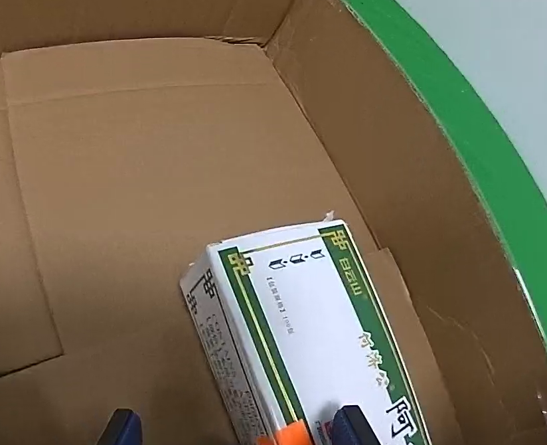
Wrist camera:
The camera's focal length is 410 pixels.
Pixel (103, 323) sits 5.3 inches from the camera.
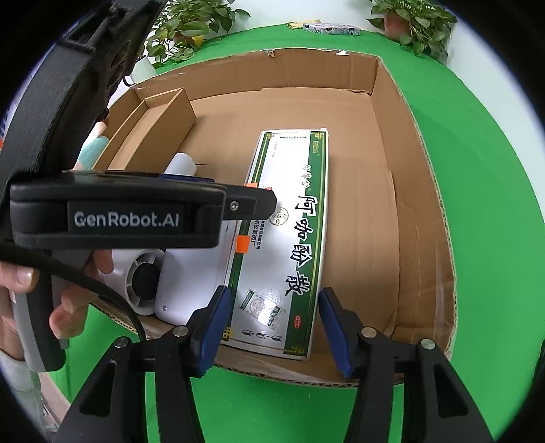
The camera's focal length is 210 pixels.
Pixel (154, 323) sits 5.3 inches from the camera.
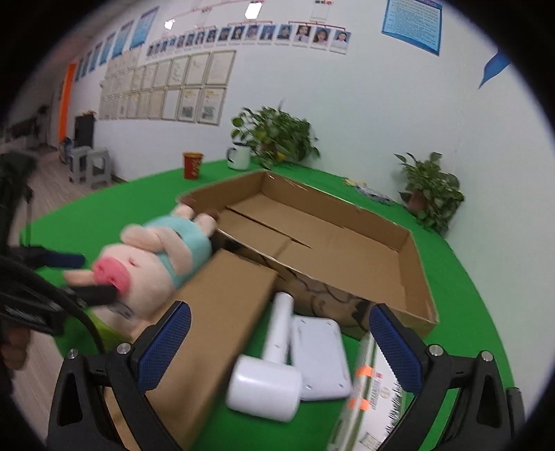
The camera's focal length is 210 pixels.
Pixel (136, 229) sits 7.4 inches from the camera.
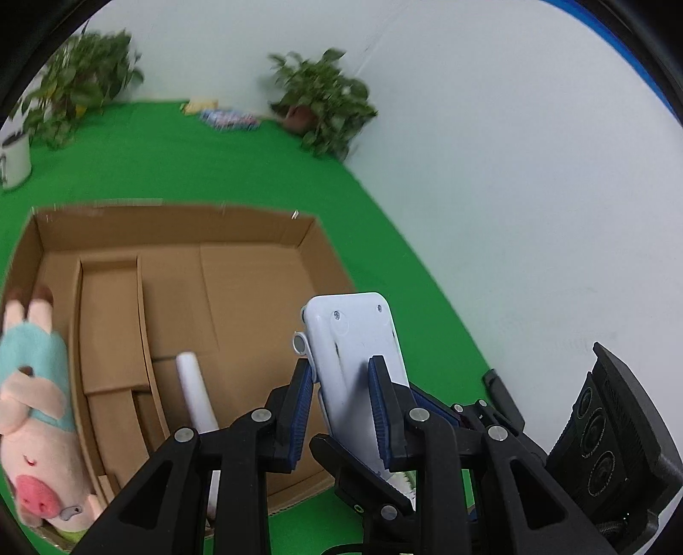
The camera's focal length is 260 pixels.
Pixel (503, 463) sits 2.0 inches from the camera.
